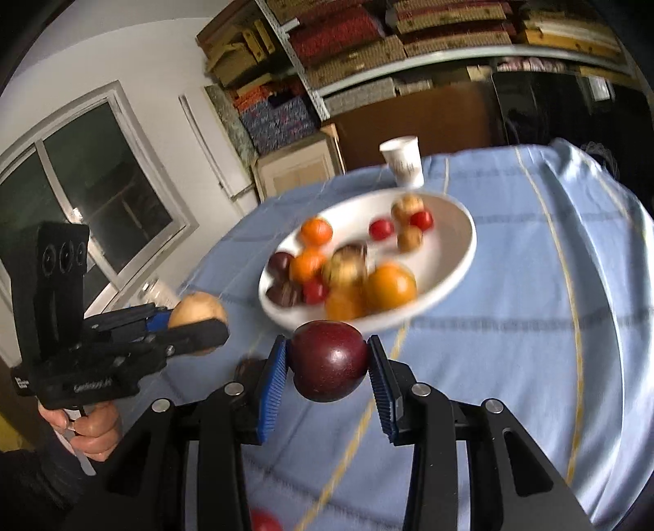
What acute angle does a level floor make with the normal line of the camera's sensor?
~32°
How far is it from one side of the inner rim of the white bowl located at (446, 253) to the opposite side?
~9.6 in
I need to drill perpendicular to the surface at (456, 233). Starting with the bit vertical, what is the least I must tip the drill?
~42°
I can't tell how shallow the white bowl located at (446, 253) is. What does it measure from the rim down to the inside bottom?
~1.4 in
